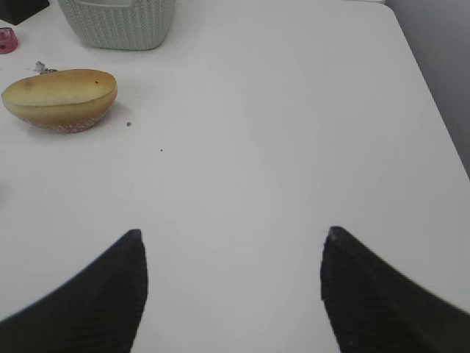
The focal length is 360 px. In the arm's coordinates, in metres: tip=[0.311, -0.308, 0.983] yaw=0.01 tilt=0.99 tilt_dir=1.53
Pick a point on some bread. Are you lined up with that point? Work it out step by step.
Bread: at (61, 99)
Where the gripper would land, going straight down: (208, 329)
Gap right in the picture ≈ -0.162 m
Gap up in the picture ≈ 0.222 m
Picture right, in the arm's axes = (cos(yaw), sin(yaw)) = (cos(0.01), sin(0.01)) = (1.000, 0.010)
Picture up, in the arm's axes = (-sin(yaw), cos(yaw)) = (-0.010, 1.000)
Move = gap right × picture right + gap up × picture up = -0.162 × (1.000, 0.010) + 0.222 × (-0.010, 1.000) = (-0.164, 0.220) m
Target = tip + move = (0.311, -0.308) + (-0.164, 0.220) = (0.147, -0.088) m
Distance to move = √((-0.164)² + 0.220²) = 0.274 m
Lined up (within 0.02 m)? 0.274 ≥ 0.02, so no
